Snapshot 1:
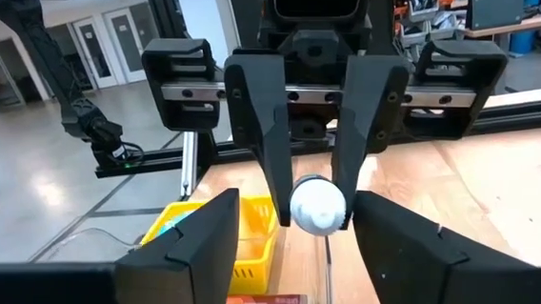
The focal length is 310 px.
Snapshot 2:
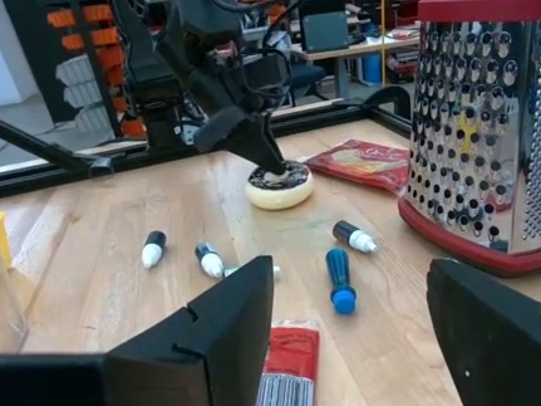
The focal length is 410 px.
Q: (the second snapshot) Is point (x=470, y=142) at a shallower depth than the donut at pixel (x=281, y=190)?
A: Yes
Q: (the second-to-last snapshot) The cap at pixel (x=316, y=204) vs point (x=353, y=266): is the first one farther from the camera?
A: No
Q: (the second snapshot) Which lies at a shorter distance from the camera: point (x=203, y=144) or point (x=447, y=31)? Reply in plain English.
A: Comparing point (x=203, y=144) with point (x=447, y=31), the nearer to the camera is point (x=447, y=31).
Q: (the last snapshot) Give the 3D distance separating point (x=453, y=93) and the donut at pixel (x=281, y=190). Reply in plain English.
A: The direct distance between point (x=453, y=93) and the donut at pixel (x=281, y=190) works out to 226 mm.
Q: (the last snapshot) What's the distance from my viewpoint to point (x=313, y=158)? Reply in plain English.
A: The camera is separated from point (x=313, y=158) by 569 mm.
